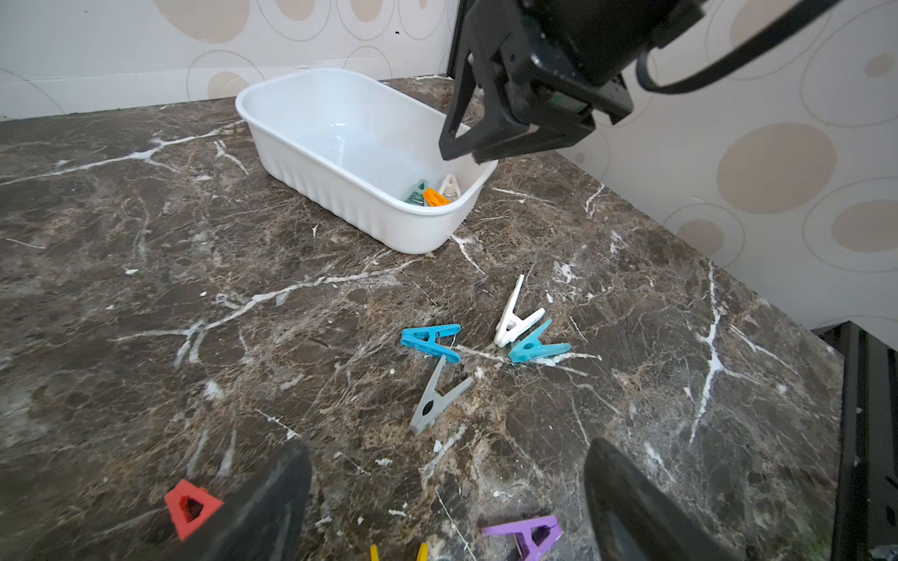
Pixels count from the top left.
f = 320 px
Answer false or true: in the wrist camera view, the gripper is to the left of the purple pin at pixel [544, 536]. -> true
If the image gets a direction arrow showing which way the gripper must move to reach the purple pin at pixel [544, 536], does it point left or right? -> right
